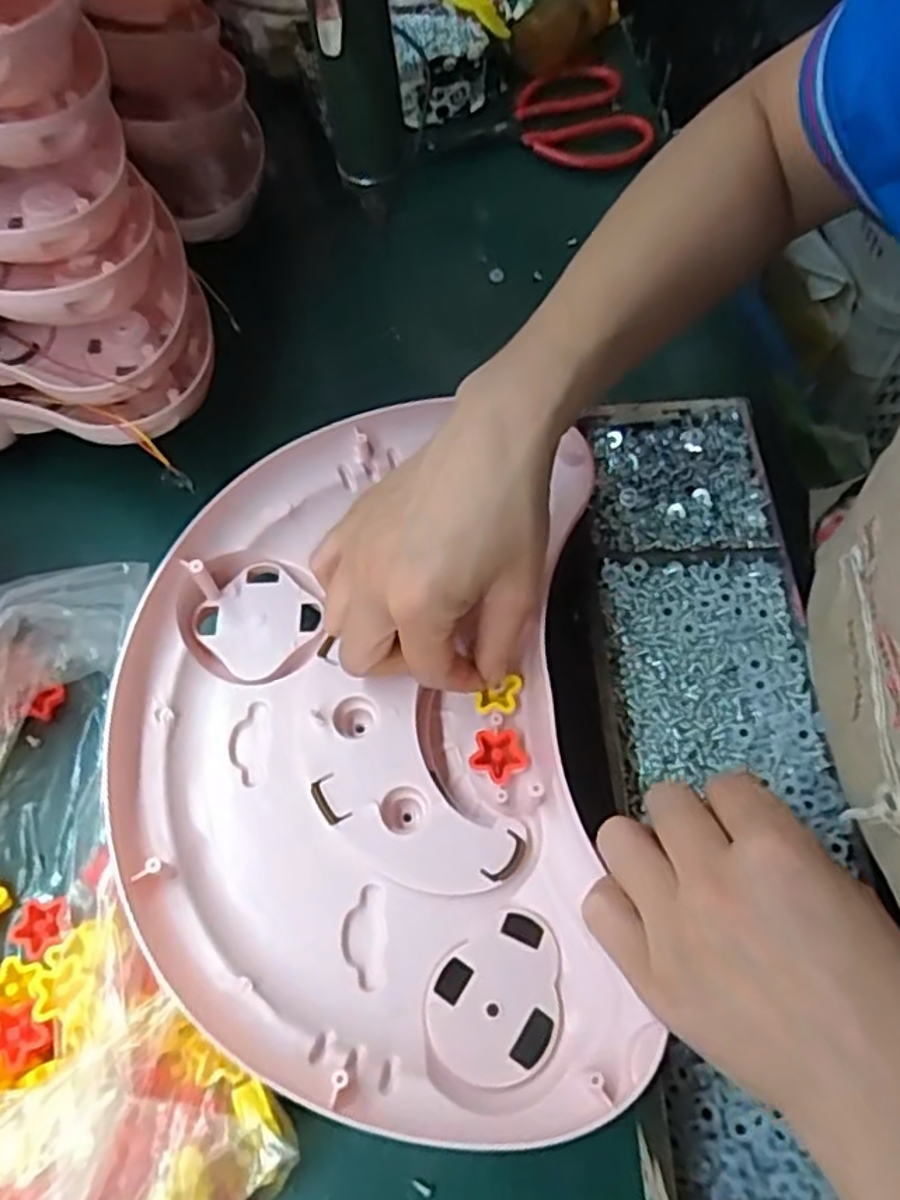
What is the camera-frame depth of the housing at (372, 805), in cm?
37.9
